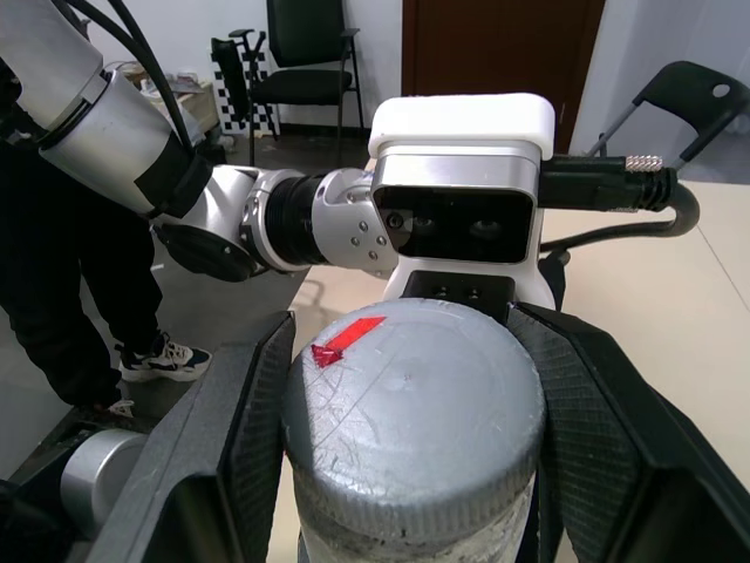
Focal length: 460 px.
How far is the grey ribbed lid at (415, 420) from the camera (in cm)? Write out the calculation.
Real span ~ 4.2 cm
Edge pixels: (283, 414), (541, 426)
Apparent span = sqrt((541 - 283)**2 + (426 - 414)**2) = 258 px
Distance = focal length * real span / apparent span = 460 * 4.2 / 258 = 7.5 cm
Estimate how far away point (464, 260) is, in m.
0.142
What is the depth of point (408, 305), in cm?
9.6
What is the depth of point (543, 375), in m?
0.086
